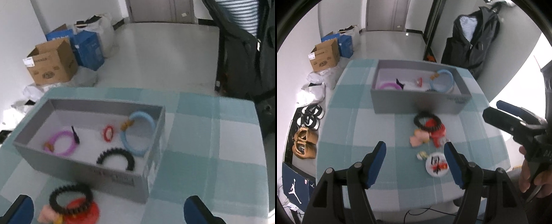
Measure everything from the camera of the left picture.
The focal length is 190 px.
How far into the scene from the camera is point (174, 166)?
224mm

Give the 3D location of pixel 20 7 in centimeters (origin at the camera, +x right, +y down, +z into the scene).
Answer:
(-70.3, -72.0, 90.3)

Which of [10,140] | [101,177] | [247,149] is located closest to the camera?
[101,177]

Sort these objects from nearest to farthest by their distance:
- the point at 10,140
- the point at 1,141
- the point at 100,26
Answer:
the point at 10,140 < the point at 1,141 < the point at 100,26

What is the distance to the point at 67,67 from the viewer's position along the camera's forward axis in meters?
1.030

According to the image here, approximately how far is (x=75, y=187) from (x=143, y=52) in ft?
4.757

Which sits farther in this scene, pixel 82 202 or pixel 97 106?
pixel 97 106

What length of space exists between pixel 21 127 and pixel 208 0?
42.5cm

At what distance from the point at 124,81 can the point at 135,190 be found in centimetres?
106.9

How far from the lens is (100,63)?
1421 mm

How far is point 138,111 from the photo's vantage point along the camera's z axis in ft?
0.760

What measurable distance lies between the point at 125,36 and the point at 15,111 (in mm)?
1415

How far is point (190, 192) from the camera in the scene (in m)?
0.193

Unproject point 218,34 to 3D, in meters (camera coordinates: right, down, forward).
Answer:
(0.888, -0.859, 1.783)

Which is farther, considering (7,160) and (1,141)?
(1,141)

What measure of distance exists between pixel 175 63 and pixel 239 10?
1058 millimetres

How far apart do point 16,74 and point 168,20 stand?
191.2cm

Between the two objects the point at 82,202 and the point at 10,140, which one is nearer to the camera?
the point at 82,202

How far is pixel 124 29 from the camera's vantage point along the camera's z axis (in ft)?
7.051

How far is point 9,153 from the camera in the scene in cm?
27.3

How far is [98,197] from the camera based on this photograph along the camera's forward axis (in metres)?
0.201

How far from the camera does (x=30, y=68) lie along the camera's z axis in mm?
995

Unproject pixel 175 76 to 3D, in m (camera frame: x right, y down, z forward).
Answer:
(0.244, -0.235, 1.188)
